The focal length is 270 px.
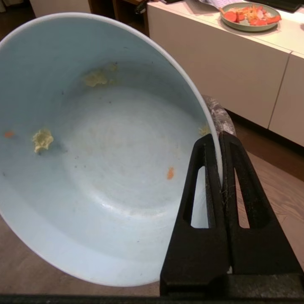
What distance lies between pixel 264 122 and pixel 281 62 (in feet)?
0.781

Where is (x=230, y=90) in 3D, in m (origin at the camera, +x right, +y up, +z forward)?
(0.287, 0.225, 0.975)

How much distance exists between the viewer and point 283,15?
2.915 feet

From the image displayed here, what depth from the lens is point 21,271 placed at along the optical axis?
0.807 m

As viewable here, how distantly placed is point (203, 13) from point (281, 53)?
34.0cm

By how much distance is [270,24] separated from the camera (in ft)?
2.592

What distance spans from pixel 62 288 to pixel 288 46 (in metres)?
0.911

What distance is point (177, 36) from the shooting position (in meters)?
1.012

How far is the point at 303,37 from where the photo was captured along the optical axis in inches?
30.58

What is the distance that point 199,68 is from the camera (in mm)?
1023

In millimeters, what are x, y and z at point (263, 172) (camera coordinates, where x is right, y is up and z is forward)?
(405, -75, 950)

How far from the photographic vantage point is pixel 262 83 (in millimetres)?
846

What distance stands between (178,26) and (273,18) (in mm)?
334

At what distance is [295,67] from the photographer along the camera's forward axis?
28.79 inches

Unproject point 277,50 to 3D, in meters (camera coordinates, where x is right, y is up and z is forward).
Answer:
(0.361, 0.295, 0.746)

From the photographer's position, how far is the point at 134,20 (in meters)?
1.261
